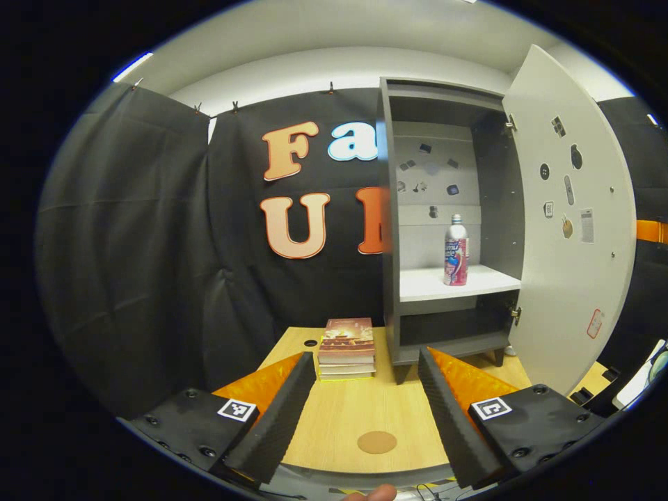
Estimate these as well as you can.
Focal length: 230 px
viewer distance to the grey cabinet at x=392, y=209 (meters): 0.435
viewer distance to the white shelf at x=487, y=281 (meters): 0.488
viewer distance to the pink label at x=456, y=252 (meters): 0.479
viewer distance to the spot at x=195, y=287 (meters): 0.846
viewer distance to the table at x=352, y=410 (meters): 0.449
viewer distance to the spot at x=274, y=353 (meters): 0.775
